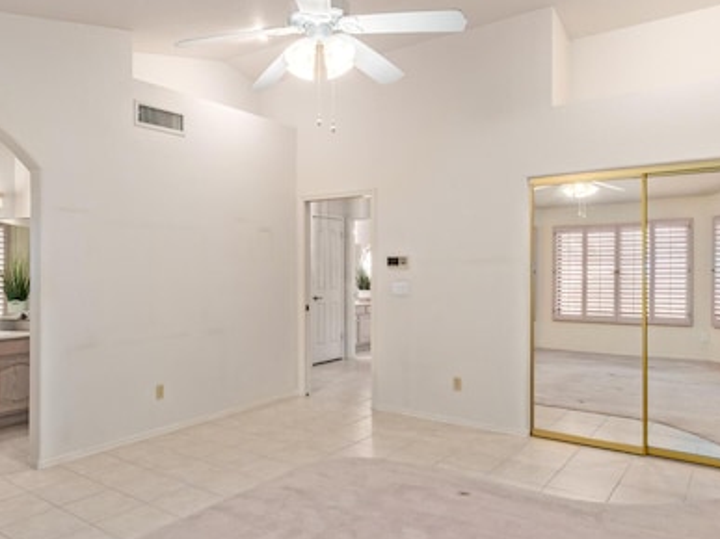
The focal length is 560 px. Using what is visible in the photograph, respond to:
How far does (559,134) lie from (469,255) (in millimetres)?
1196

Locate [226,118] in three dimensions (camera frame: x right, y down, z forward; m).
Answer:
(-1.29, -1.45, 5.17)

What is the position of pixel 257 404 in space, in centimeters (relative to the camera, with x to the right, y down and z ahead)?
(-105, 136, 550)

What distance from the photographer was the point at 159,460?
3.90 meters

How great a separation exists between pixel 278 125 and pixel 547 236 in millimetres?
2867

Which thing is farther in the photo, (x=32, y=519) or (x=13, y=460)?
(x=13, y=460)

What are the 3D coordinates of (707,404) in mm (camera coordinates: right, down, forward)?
(2467, 975, 4404)

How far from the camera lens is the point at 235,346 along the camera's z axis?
5.27 m

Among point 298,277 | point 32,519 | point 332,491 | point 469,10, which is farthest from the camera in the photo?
point 298,277

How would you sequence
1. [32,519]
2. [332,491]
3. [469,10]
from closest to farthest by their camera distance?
1. [32,519]
2. [332,491]
3. [469,10]

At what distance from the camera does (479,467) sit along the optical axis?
407cm

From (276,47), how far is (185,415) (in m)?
3.48

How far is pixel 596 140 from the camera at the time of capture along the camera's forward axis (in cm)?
456

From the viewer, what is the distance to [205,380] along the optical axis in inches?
195

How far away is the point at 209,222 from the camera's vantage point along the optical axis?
500 centimetres

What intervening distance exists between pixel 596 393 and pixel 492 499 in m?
1.77

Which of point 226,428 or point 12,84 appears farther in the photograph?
point 226,428

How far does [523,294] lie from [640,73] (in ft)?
6.67

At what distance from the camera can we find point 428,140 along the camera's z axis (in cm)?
528

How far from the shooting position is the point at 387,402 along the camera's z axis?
5506mm

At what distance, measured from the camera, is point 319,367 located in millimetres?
7818

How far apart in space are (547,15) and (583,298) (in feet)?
7.45

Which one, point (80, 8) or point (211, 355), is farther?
point (211, 355)
